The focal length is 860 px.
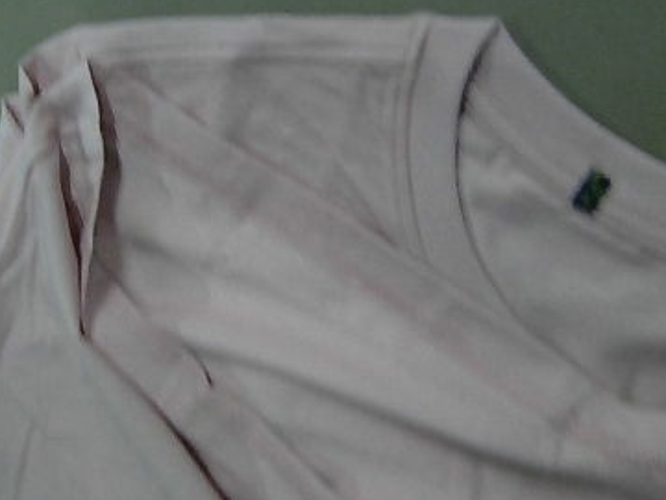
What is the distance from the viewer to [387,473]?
31.2 centimetres

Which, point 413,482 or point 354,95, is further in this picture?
point 413,482

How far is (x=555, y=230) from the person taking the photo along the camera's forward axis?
0.28 m

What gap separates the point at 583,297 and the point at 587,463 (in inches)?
2.19

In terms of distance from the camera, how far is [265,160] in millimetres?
304

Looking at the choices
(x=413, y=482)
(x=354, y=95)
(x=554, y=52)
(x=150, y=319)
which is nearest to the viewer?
(x=554, y=52)

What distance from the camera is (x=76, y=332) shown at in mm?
340

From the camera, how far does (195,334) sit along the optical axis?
32.6 cm

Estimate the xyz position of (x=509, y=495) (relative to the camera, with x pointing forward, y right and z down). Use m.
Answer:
(0.300, 0.060, 0.083)

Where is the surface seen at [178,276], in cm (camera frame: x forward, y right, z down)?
(32.3, -5.9, 1.0)

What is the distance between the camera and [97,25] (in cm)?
31.2

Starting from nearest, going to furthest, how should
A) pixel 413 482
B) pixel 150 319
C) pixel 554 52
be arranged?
pixel 554 52 → pixel 413 482 → pixel 150 319

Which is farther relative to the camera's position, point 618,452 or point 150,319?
point 150,319

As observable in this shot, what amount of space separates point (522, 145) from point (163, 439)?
0.18 metres

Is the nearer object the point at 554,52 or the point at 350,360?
the point at 554,52

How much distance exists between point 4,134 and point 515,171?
0.20 meters

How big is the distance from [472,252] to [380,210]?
34 mm

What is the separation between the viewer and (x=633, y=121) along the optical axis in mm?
266

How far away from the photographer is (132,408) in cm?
33.9

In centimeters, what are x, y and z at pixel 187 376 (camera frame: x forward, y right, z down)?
(32.9, -5.6, 4.8)

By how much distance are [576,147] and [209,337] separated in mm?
149

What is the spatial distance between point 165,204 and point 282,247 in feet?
0.16

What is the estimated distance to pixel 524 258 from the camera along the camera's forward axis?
0.28 m
